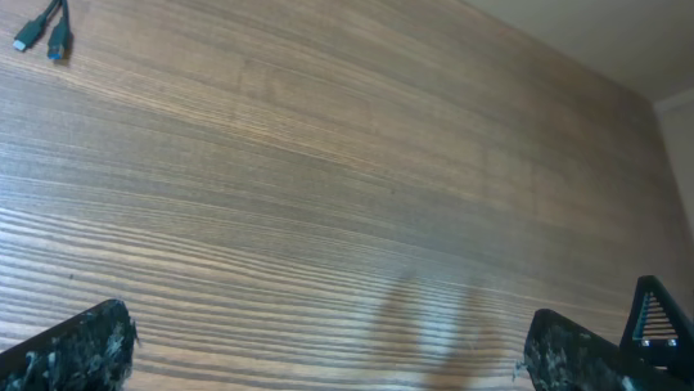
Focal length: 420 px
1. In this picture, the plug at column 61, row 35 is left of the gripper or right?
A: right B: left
B
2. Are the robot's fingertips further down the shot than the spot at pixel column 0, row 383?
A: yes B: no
B
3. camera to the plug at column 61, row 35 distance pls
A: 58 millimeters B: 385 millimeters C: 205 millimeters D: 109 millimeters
B
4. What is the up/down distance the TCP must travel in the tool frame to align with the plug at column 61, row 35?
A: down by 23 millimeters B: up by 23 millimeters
B
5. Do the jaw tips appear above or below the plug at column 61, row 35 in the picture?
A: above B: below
B
